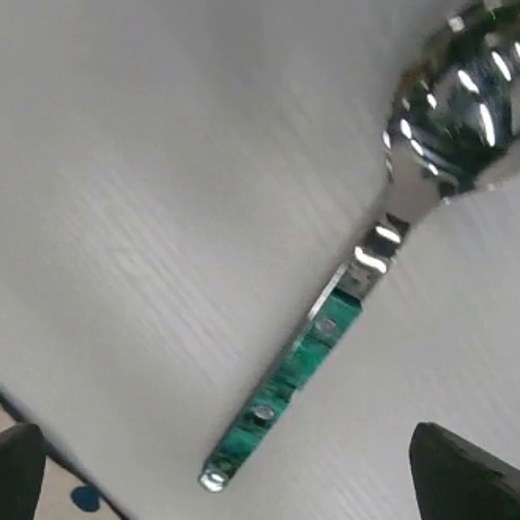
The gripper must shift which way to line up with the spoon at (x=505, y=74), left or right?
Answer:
Right, as far as I can tell.
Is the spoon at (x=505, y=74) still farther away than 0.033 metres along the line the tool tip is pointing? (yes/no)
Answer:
Yes.
